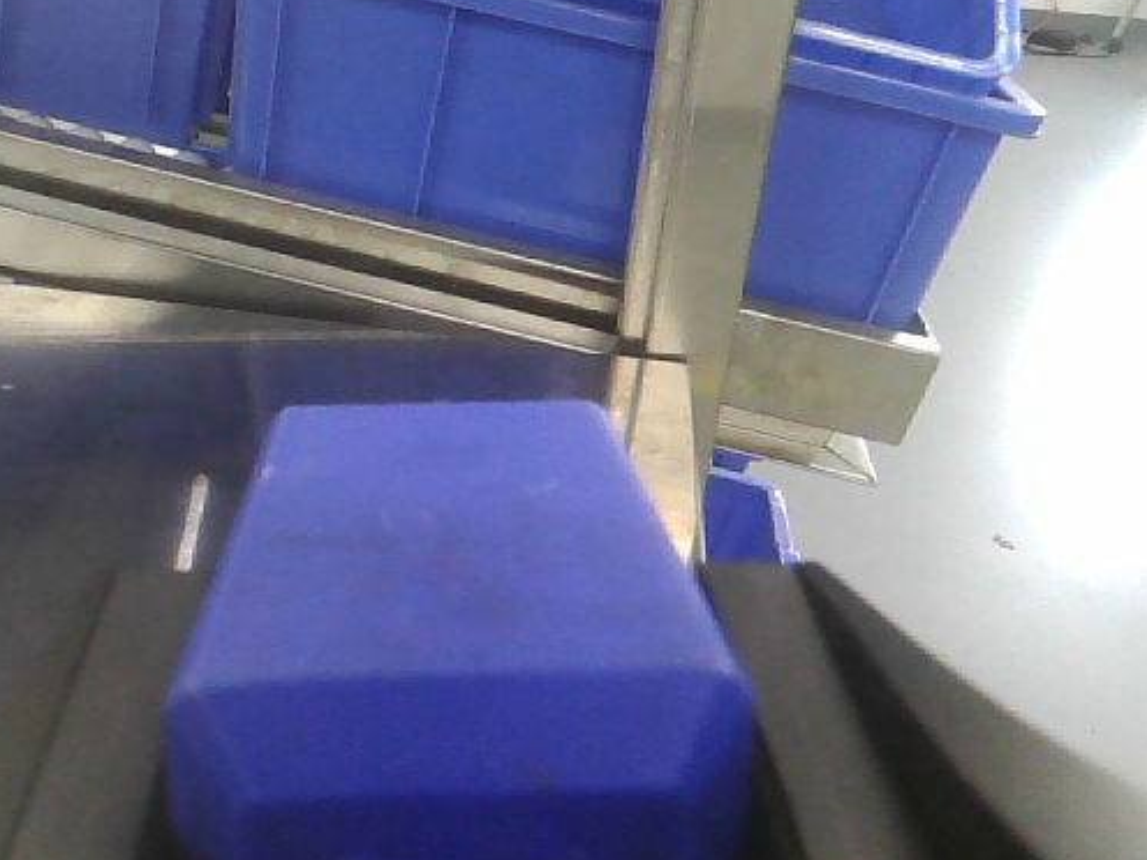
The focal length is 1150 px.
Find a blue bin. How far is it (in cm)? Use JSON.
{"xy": [459, 703], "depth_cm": 7.7}
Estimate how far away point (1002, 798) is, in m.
0.07
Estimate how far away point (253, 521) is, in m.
0.10
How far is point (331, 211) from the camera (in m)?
0.72
